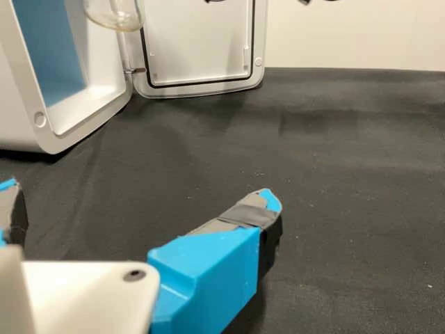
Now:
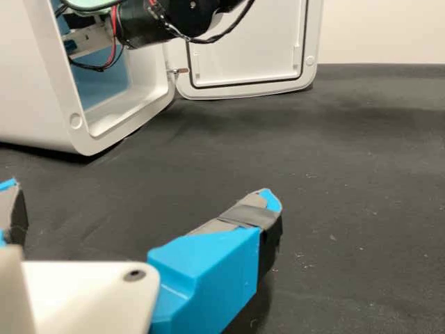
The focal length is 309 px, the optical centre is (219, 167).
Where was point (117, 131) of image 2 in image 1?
[80, 130]
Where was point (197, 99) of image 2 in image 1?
[154, 98]
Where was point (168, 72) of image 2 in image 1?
[126, 71]
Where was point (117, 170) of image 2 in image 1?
[83, 167]
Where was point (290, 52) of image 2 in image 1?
[241, 53]
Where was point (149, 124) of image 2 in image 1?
[110, 123]
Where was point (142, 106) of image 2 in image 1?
[102, 105]
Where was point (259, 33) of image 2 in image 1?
[211, 36]
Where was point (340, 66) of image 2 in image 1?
[286, 66]
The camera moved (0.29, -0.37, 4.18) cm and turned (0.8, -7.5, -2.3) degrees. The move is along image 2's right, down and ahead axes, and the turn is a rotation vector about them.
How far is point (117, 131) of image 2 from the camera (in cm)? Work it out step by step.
In image 1: (80, 130)
Lens distortion: small
Without the rotation = (80, 130) rotated by (-0.8, 7.5, 2.3) degrees = (128, 132)
Shift in x = 128 - 117 = 11 px
Pixels from centre = 128 - 219 = -91 px
Depth = (focal length × move right - pixels from centre × move ahead) / shift = (309 × 0.29 - (-91) × 4.18) / 11 = (89.61 - (-380.38)) / 11 = 469.99 / 11 = 42.7 cm
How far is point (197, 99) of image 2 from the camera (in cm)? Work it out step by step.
In image 1: (154, 98)
Lens distortion: small
Without the rotation = (154, 98) rotated by (-0.8, 7.5, 2.3) degrees = (198, 102)
Shift in y = 102 - 99 = 3 px, too small to triangulate
Depth by eye ≈ 59.1 cm
